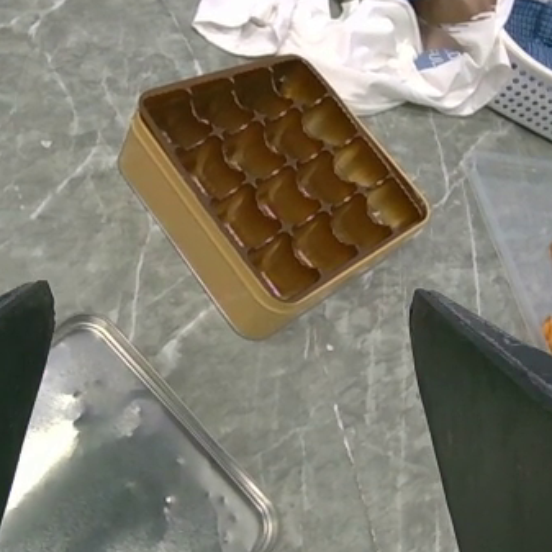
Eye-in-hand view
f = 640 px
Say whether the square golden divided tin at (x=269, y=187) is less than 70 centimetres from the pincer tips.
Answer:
yes
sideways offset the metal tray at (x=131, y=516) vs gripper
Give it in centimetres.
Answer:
left 6.4 centimetres
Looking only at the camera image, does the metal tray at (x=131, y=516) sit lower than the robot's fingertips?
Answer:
yes
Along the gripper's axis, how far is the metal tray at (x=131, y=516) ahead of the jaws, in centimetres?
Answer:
approx. 2.0 centimetres
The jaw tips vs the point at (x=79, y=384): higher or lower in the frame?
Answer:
higher
